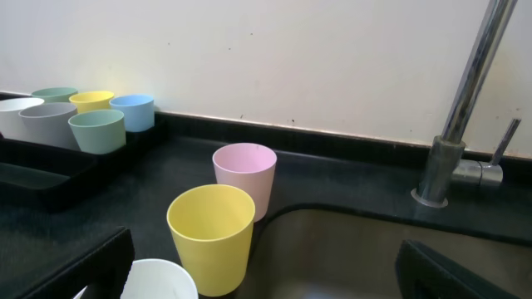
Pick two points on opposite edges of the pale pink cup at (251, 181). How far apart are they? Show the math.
Real size ≈ 6.7 cm
Edges: (215, 175), (271, 185)
Apparent size = √((271 − 215)² + (185 − 175)²) = 57 px
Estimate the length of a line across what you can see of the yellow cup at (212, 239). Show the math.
Real size ≈ 6.5 cm
Edges: (178, 251), (252, 227)
Apparent size = √((252 − 178)² + (251 − 227)²) = 78 px
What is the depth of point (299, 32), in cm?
43.5
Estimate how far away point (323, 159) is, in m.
0.490
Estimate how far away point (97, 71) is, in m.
0.561
